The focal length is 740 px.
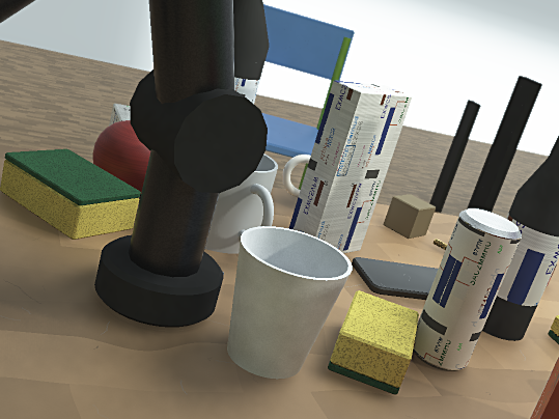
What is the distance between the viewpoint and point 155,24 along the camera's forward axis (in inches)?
20.14

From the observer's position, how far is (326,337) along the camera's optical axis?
62.8 cm

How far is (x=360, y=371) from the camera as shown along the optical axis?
573 mm

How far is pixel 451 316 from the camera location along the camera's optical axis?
610 mm

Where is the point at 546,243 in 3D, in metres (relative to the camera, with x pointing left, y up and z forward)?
(-0.249, -0.032, 0.687)

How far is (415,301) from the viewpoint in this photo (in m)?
0.75

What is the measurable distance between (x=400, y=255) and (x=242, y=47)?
299 millimetres

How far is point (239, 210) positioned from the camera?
719 mm

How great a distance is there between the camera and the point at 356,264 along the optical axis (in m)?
0.78

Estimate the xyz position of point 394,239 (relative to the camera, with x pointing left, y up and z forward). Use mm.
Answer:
(-142, -36, 910)

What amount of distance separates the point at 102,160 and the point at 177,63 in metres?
0.29

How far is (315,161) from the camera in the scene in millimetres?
755

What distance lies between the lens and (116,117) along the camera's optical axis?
2.01m

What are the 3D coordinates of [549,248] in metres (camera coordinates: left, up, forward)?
(-0.253, -0.037, 0.690)

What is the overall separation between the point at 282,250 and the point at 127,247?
5.02 inches
